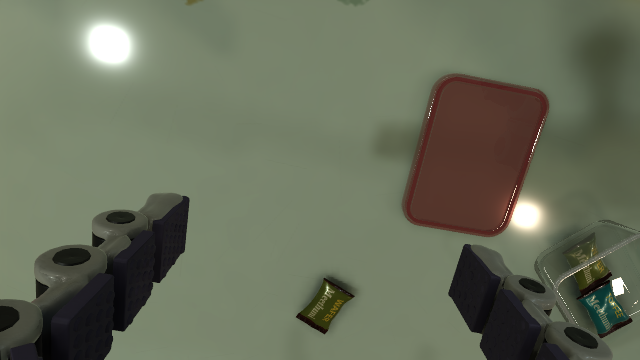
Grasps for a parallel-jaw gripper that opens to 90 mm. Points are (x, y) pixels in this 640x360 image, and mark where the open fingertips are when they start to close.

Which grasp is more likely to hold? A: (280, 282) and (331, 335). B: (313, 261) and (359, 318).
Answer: B

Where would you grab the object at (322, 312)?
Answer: [[299, 293], [347, 316]]

